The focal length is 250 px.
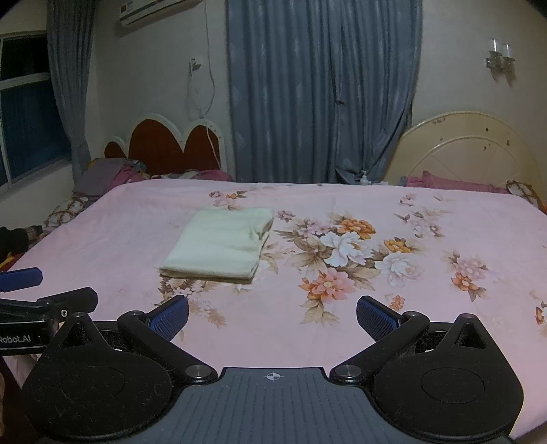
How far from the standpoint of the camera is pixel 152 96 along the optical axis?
180.2cm

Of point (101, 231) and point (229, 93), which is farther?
point (229, 93)

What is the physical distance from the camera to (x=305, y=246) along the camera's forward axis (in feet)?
1.738

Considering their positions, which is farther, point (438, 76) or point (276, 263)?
point (438, 76)

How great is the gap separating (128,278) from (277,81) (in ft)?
5.424

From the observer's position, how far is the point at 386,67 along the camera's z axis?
1.352 metres

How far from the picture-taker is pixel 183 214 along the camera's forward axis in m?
0.687

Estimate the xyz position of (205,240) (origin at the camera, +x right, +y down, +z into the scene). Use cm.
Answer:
(-13.7, 0.9, 50.5)

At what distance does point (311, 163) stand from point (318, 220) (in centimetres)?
129.0

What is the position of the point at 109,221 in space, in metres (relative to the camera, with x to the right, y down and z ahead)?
(-0.486, -0.044, 0.647)

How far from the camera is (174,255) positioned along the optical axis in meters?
0.470

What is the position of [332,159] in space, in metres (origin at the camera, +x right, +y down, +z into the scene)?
(0.428, -0.555, 1.747)

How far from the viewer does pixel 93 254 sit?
50.9cm

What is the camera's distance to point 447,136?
1.463m

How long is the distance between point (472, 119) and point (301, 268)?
6.413 feet

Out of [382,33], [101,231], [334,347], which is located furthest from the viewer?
[382,33]

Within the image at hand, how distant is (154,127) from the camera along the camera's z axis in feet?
6.250

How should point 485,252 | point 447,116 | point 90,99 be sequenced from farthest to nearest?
1. point 90,99
2. point 447,116
3. point 485,252

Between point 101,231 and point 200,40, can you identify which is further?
point 200,40

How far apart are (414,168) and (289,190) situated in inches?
53.70

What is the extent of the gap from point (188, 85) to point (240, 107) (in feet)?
1.739

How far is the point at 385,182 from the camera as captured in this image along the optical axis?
66.24 inches

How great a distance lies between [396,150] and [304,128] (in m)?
0.690
